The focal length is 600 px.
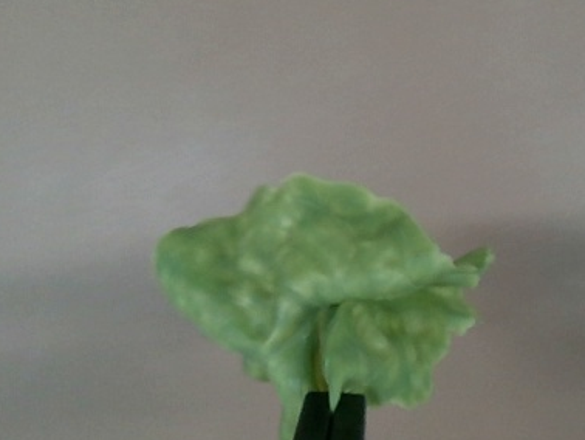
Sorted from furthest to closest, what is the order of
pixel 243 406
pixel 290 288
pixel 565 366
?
pixel 243 406 → pixel 565 366 → pixel 290 288

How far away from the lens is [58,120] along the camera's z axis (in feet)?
1.48

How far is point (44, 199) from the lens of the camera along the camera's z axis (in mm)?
454

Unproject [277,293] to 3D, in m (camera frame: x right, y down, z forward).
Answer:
(-0.003, 0.020, 0.163)

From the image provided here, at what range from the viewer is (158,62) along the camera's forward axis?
1.438 feet

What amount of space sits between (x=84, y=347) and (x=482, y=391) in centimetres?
28.1

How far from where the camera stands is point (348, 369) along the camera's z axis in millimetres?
159

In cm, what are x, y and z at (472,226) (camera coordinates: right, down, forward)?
(12.3, 0.5, 39.8)

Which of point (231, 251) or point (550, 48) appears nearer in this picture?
point (231, 251)

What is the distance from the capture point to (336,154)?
415 millimetres

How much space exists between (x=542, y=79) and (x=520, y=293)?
0.15 metres

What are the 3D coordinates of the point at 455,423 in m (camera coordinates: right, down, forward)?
(0.112, 0.140, 0.400)

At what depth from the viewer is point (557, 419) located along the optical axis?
387 mm

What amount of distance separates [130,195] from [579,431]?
351 mm

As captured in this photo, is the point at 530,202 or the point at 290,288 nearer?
the point at 290,288

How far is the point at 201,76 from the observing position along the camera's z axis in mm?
433

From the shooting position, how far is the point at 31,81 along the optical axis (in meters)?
0.46

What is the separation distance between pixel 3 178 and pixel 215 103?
0.16m

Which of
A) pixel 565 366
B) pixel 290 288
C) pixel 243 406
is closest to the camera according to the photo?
pixel 290 288

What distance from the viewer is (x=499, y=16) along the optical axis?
15.54 inches

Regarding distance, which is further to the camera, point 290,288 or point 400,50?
point 400,50

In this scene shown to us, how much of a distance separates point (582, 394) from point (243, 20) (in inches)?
13.68
